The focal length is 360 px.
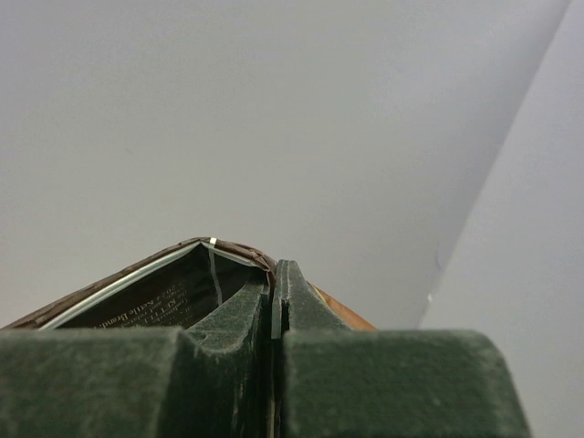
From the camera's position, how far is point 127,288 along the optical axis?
131 millimetres

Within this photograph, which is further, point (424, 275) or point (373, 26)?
point (424, 275)

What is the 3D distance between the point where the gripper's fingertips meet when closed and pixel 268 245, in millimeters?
518

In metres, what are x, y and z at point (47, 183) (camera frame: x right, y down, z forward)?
(-0.391, -0.059, 0.565)

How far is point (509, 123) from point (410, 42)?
0.244m

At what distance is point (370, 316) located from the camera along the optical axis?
77.0 centimetres

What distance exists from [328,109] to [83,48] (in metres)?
0.364

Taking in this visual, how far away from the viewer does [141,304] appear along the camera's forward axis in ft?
0.446

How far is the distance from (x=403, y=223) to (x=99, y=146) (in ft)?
1.781

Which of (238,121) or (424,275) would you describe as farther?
(424,275)

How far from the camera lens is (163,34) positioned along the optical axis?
50.4 cm

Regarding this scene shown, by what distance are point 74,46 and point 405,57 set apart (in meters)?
0.489

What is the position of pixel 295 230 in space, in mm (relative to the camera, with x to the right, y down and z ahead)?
(3, 18, 661)

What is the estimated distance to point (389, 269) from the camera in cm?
72.7

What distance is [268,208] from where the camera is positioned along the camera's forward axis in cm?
63.5

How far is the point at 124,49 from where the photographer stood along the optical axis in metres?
0.504

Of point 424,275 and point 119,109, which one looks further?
point 424,275

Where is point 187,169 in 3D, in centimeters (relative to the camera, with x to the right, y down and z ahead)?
(-17.3, -8.4, 58.6)

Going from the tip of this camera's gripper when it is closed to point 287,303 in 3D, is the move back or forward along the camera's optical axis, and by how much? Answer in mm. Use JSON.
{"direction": "back", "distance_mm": 55}

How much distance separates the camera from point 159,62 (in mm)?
517

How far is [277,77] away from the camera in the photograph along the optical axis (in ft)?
1.803

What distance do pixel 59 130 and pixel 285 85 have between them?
348mm

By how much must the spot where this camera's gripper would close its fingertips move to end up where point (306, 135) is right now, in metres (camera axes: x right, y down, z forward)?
(0.027, -0.158, 0.442)

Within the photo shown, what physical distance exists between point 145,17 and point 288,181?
317 millimetres

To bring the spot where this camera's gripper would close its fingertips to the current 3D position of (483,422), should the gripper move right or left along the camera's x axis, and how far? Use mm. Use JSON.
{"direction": "right", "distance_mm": 22}
